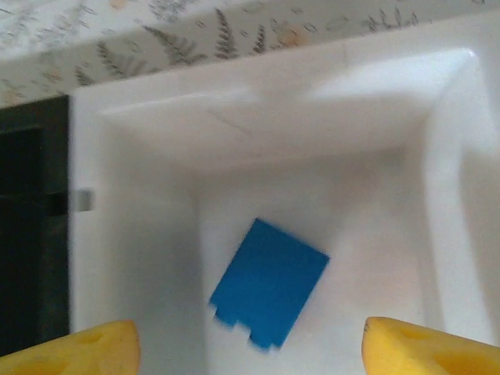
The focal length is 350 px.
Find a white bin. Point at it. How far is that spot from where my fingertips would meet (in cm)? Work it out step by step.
Where the fingertips would meet: pixel (251, 336), depth ≈ 9.3 cm
White bin: pixel (361, 143), depth ≈ 14.0 cm
Ahead = object depth - fingertip depth = 14.0 - 9.3 = 4.7 cm
Right of the fingertips ≈ 4.5 cm
Down from the fingertips ≈ -6.0 cm
Total distance = sqrt(ahead^2 + right^2 + down^2) = sqrt(4.7^2 + 4.5^2 + (-6.0)^2) = 8.9 cm
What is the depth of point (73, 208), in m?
0.10
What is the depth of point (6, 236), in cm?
19.5
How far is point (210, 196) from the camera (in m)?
0.17
